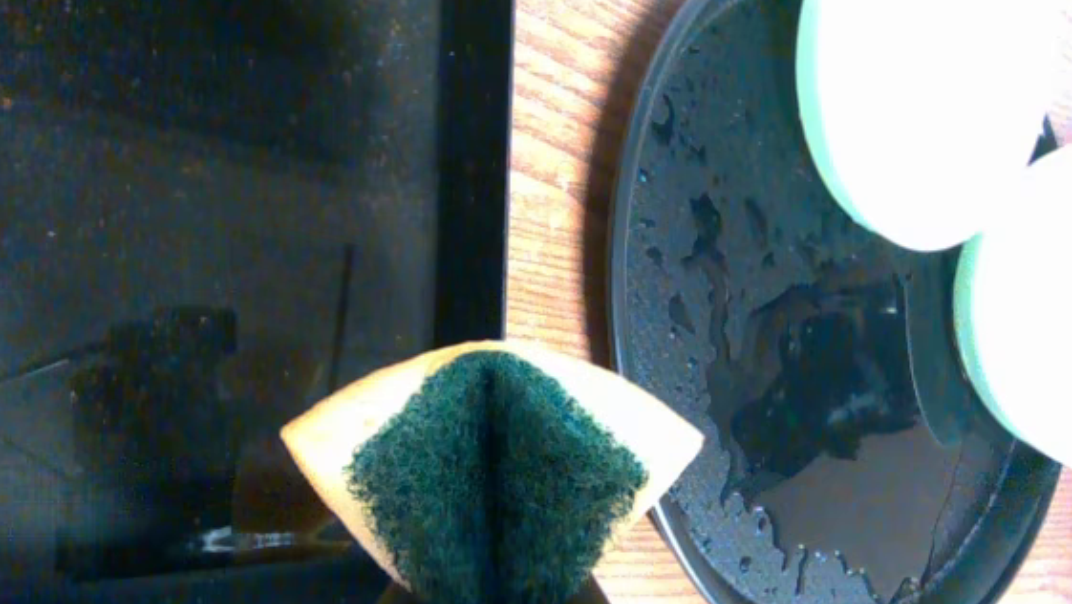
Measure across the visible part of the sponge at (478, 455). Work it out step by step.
Physical size ~ 3.5 cm
Endpoints: (381, 563), (567, 358)
Size in pixels = sqrt((567 - 381)**2 + (563 - 358)**2) = 277 px
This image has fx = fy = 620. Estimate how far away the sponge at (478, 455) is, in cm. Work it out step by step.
Distance from the camera = focal length * physical size / size in pixels = 620 * 3.5 / 277 = 7.8 cm
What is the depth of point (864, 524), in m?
0.31
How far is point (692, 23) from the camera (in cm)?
25.4
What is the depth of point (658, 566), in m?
0.25
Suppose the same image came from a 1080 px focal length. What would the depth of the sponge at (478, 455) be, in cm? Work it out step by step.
Distance from the camera = focal length * physical size / size in pixels = 1080 * 3.5 / 277 = 13.6 cm
